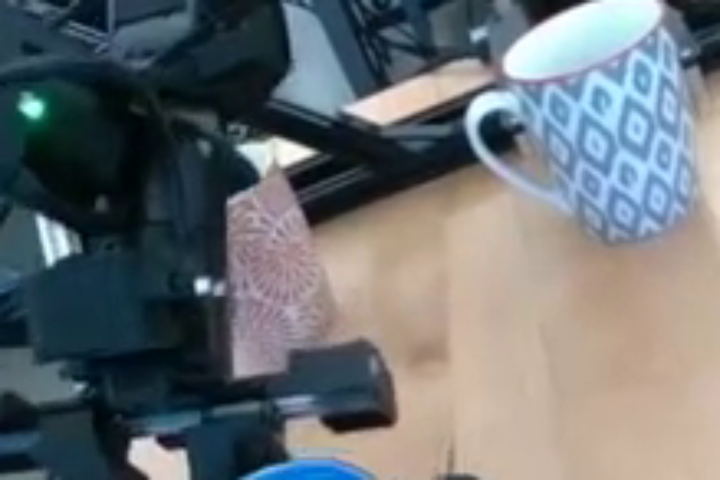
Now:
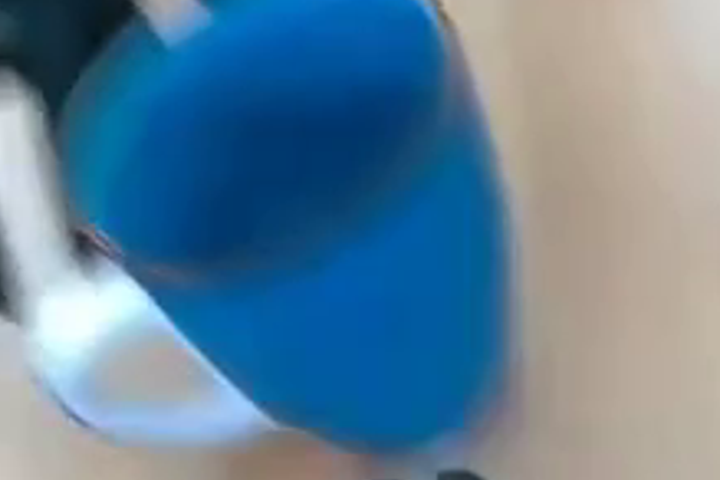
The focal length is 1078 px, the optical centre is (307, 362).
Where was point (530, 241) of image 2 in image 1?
out of view
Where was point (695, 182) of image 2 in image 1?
out of view
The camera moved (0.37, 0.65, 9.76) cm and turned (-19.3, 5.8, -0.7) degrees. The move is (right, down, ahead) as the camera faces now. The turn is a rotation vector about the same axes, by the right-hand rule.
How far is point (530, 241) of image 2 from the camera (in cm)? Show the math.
Same point in image 1: out of view, so can't triangulate
Depth ≈ 29.6 cm
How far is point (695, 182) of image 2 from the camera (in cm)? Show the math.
Same point in image 1: out of view, so can't triangulate
Depth ≈ 28.7 cm
